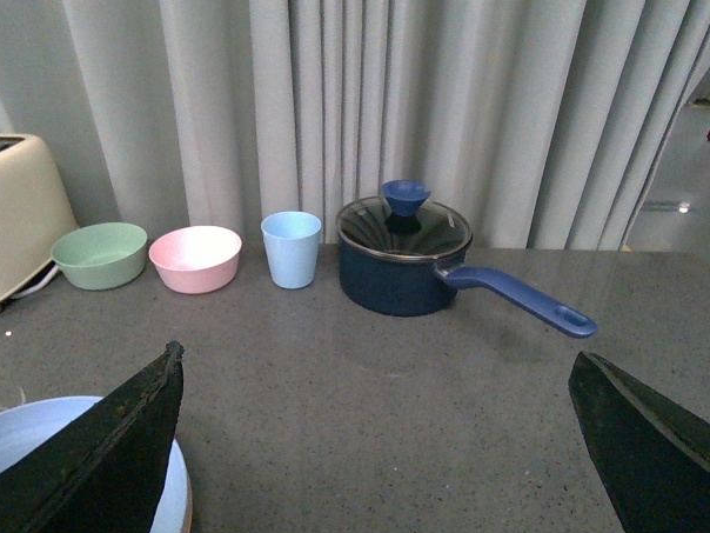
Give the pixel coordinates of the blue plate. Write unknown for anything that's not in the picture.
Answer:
(12,440)
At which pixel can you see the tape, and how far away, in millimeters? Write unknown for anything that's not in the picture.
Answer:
unknown
